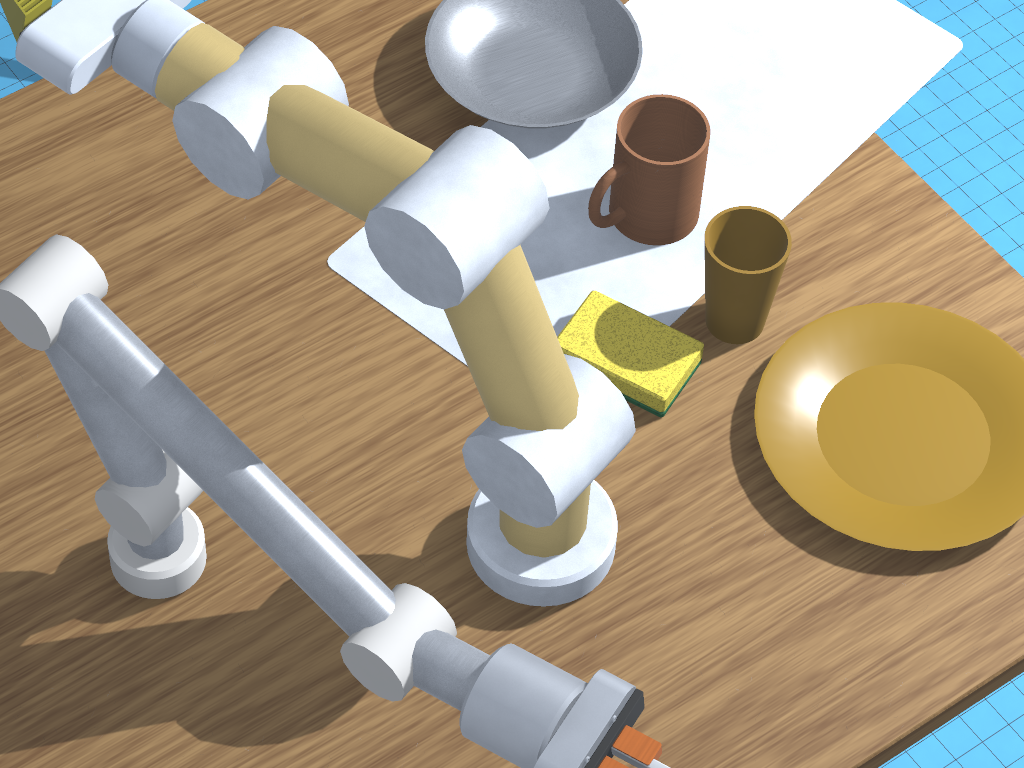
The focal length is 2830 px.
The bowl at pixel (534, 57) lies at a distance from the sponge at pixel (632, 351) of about 0.3 metres.
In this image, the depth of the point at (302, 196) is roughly 2.3 metres.
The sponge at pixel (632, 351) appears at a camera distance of 2.2 metres.
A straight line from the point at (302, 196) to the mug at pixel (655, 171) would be 0.3 metres long.
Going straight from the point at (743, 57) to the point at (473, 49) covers 0.2 metres.
